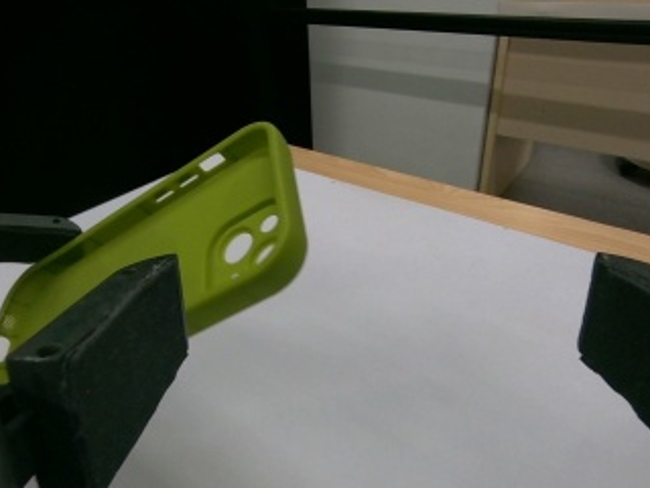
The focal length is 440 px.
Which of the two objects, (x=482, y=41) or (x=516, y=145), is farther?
(x=516, y=145)

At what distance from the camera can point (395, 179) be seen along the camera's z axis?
1.894 feet

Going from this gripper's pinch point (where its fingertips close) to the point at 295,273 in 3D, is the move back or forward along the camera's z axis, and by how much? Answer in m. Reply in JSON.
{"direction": "forward", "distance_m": 0.021}

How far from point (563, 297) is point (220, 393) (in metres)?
0.27

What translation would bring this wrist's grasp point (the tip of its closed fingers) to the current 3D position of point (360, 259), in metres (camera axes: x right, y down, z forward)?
(0.019, 0.008, 0.289)

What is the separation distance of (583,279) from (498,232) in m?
0.09

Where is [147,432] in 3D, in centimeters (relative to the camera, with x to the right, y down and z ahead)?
(-10.6, 11.2, 26.6)

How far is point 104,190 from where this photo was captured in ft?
4.25

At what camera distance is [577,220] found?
468 mm

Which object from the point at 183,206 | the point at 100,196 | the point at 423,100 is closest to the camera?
the point at 183,206

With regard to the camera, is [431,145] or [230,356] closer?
[230,356]

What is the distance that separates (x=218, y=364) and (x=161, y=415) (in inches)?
1.88

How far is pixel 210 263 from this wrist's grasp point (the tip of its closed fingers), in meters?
0.07

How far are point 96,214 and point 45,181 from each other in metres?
0.82

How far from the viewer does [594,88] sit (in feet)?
3.92

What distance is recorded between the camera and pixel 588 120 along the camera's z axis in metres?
1.25

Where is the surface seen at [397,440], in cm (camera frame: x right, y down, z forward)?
(4.1, 11.2, 25.0)

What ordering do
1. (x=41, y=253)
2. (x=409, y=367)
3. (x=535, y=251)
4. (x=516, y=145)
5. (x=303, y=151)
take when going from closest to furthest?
(x=41, y=253), (x=409, y=367), (x=535, y=251), (x=303, y=151), (x=516, y=145)

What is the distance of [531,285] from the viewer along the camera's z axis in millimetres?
355

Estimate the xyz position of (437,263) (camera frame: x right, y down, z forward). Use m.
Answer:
(0.100, 0.017, 0.388)

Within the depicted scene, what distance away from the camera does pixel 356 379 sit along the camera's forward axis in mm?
289

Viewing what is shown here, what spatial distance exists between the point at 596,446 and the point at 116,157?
1354 mm

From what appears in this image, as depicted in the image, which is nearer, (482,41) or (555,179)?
(482,41)

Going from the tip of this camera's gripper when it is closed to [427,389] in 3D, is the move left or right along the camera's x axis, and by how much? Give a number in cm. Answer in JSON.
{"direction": "right", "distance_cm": 5.2}

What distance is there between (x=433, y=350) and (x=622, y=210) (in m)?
1.63

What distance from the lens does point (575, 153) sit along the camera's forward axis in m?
2.00

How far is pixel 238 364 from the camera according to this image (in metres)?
0.31
